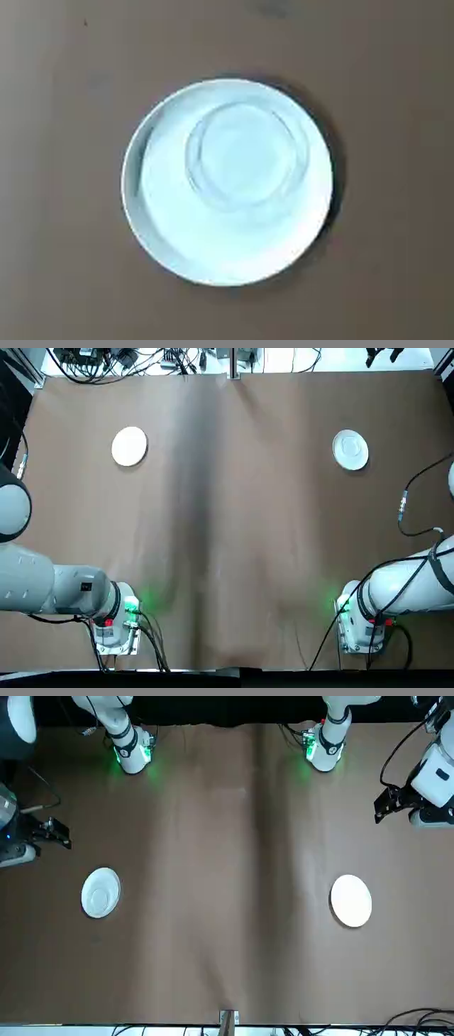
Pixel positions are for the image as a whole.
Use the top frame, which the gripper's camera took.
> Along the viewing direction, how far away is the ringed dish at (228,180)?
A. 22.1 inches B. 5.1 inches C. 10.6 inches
A
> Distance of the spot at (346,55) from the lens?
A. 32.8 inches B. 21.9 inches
B
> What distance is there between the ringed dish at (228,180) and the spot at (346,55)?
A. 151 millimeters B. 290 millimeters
A
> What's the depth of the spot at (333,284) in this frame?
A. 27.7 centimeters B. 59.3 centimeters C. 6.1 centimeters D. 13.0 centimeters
B
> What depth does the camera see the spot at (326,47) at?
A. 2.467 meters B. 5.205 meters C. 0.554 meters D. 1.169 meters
C
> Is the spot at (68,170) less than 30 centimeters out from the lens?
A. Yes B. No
B
